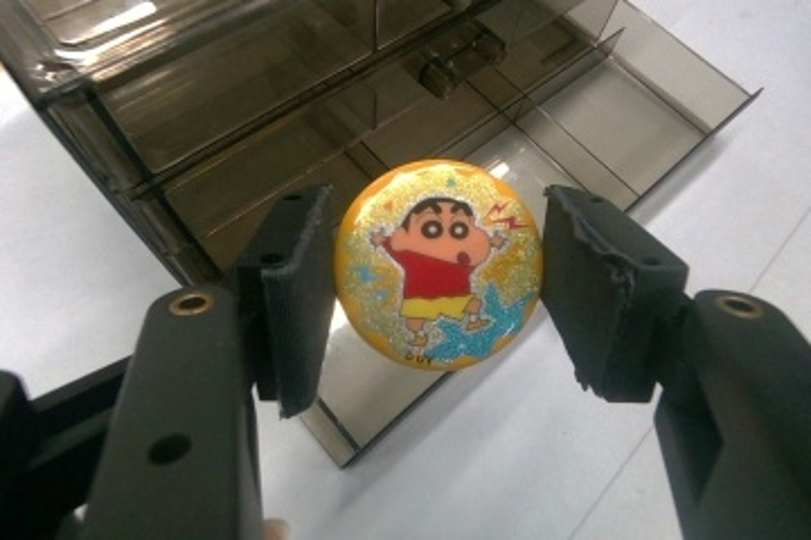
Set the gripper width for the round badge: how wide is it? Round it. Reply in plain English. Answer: Somewhere near 4 cm.
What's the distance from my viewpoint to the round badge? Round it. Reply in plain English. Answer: 10 cm, roughly.
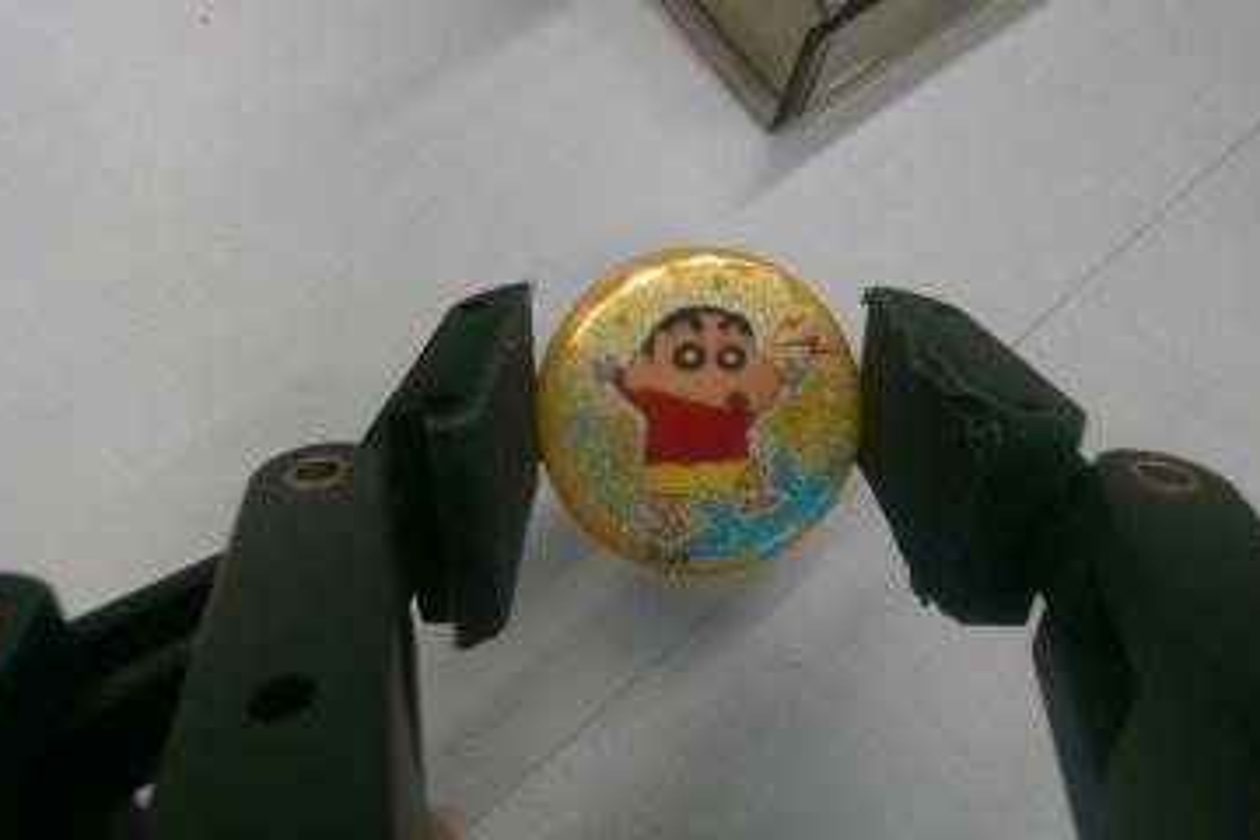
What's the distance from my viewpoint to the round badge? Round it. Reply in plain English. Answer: 10 cm, roughly.
